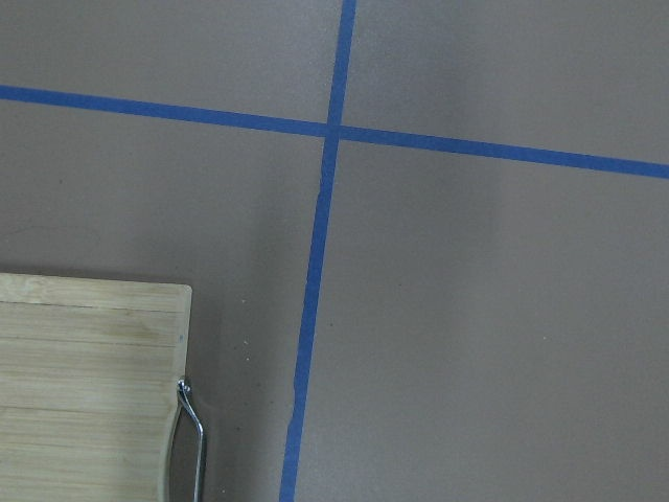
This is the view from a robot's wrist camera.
Operator: Could you tell me how far apart the point at 661,223 and the point at 37,255 really are?
A) 21.1 cm B) 9.8 cm C) 45.5 cm
Robot: C
Operator: In this picture, how far from the camera is the point at 131,181?
A) 64.6 cm B) 34.8 cm
Robot: B
Operator: The point at 37,255 is how far from the camera?
A) 34.1 cm B) 155.8 cm C) 333.2 cm D) 72.8 cm
Robot: A
Operator: Judging from the image, how far is the point at 4,250 from the point at 131,181?
A) 10.0 cm B) 16.4 cm C) 43.6 cm D) 26.7 cm
Robot: A
Operator: camera to the point at 4,250 distance pls
A) 13.9 cm B) 21.8 cm C) 53.2 cm D) 34.0 cm
Robot: D
Operator: Distance of the point at 326,386 from the lens?
A) 20.8 cm B) 12.7 cm C) 55.9 cm D) 34.1 cm
Robot: D
Operator: Please tell me the depth of the point at 661,223 as seen from the camera.
A) 16.3 cm B) 7.4 cm C) 35.8 cm
Robot: C
